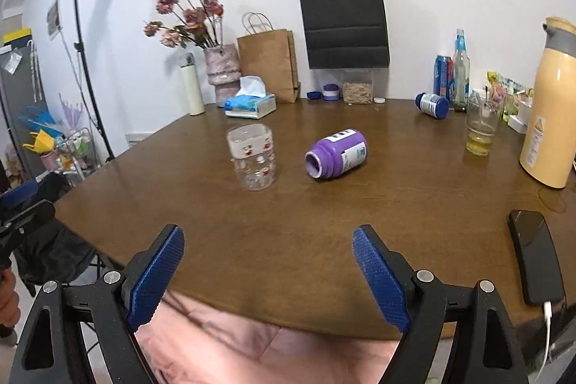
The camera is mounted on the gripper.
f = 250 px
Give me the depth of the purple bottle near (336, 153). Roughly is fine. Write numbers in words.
Thirty-five centimetres

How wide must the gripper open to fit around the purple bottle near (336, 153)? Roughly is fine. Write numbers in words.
Six centimetres

